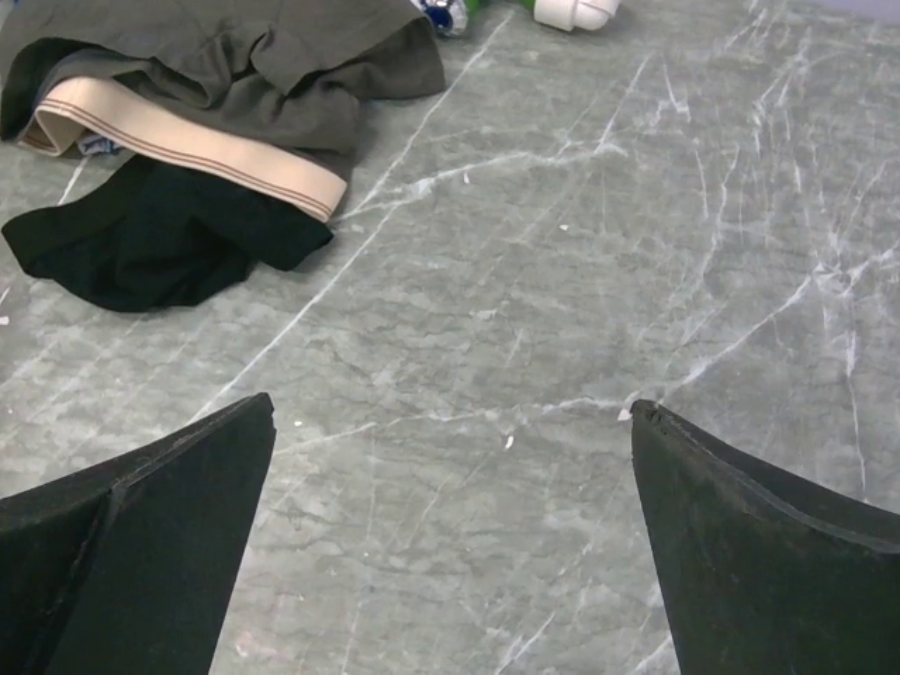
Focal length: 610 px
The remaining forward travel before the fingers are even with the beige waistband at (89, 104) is 258mm.
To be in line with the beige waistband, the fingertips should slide 225mm to the left.
